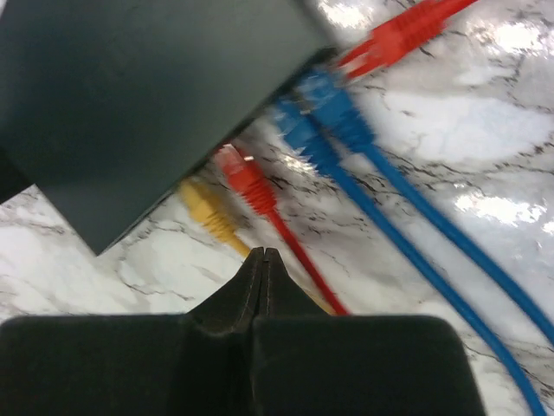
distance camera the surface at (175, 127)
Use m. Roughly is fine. 0.13 meters
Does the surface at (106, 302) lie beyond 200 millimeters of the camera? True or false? True
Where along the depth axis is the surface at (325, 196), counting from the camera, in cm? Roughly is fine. 15 centimeters
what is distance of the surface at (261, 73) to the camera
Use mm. 115 millimeters
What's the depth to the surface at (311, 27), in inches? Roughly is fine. 4 inches
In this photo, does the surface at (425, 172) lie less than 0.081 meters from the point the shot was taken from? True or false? False
